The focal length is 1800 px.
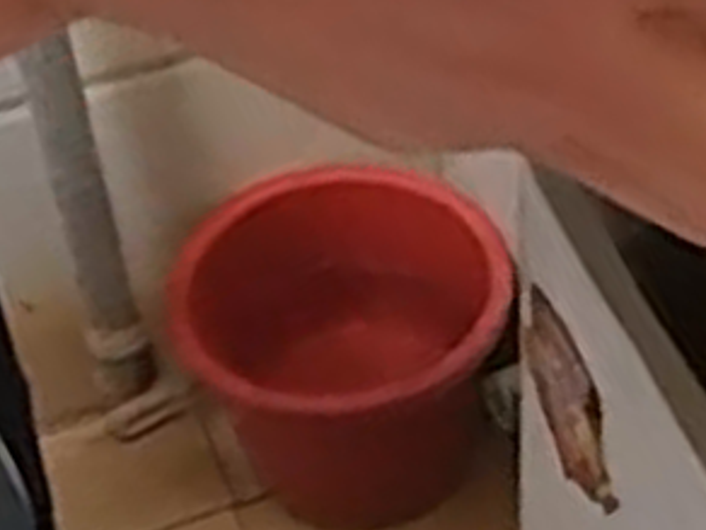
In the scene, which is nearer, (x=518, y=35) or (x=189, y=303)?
(x=518, y=35)

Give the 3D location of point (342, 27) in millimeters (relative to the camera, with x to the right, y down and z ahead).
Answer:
(-2, -33, 254)

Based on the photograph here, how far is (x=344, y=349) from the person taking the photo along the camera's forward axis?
121.1 centimetres

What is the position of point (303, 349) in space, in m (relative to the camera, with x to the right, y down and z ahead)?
(-0.032, 0.055, 1.184)

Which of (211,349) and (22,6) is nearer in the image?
(22,6)

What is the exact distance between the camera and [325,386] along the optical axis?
46.35 inches

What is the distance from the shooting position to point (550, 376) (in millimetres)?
516

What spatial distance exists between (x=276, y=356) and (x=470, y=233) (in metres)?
0.18

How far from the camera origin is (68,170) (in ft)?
3.69

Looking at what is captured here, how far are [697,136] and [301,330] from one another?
37.40 inches

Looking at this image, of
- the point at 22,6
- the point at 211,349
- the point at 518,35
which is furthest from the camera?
the point at 211,349

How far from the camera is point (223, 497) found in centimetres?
134.7

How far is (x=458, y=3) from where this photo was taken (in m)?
0.24

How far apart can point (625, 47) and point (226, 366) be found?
3.066ft

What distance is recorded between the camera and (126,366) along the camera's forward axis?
126.9 cm

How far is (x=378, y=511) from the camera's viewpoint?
4.038 ft

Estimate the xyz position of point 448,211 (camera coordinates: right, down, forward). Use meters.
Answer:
(0.068, -0.038, 1.289)

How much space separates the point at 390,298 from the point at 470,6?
1.01 metres

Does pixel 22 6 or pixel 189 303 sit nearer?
pixel 22 6

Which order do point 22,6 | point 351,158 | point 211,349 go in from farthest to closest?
point 351,158 > point 211,349 > point 22,6

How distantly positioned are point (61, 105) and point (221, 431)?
357 millimetres

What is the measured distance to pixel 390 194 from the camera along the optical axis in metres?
1.28

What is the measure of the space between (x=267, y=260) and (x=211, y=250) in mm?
38
